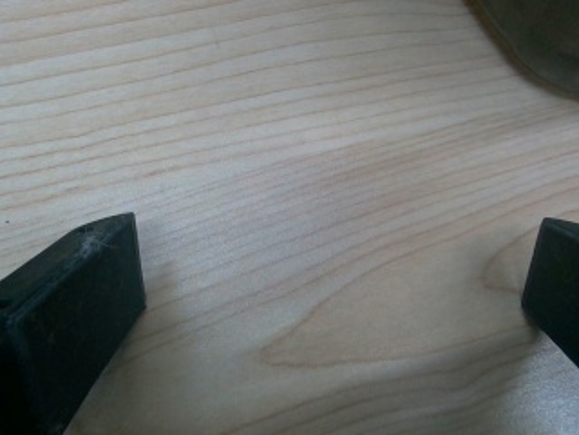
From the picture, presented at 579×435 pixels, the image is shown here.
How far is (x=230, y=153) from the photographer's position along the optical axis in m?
0.116

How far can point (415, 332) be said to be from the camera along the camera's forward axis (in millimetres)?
94

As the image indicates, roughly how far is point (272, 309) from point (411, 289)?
0.116 ft

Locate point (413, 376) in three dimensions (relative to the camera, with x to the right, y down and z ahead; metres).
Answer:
(0.029, 0.036, 0.090)

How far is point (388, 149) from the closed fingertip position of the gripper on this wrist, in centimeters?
3.3

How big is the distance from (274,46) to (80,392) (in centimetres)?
11.4

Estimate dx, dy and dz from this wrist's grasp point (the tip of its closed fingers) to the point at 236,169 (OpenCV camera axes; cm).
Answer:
(-2.7, -2.1, 0.0)

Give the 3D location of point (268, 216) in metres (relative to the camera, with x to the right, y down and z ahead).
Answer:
(-0.006, 0.000, 0.107)

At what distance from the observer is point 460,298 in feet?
0.318

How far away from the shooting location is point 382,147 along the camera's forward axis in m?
0.116

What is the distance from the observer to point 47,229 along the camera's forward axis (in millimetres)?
106

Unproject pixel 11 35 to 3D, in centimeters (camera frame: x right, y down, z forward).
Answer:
(-9.6, -6.3, 13.7)

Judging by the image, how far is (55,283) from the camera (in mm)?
62

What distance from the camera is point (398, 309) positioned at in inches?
3.78

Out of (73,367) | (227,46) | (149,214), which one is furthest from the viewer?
(227,46)

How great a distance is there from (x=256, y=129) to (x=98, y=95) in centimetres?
5.2

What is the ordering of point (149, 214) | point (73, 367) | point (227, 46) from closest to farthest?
point (73, 367) → point (149, 214) → point (227, 46)

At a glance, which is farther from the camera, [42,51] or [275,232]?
[42,51]

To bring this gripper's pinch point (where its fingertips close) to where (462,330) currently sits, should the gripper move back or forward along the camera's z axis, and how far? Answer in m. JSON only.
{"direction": "back", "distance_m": 0.020}

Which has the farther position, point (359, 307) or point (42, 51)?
point (42, 51)

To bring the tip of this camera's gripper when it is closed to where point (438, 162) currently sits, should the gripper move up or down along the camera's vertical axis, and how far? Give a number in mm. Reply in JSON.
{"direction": "up", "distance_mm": 24}

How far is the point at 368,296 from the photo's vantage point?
0.320ft

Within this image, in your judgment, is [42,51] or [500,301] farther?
[42,51]

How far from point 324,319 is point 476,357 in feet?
0.120

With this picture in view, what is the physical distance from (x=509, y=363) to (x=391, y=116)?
74 millimetres

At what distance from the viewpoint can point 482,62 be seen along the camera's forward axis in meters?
0.130

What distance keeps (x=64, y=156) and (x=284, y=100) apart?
2.67 inches
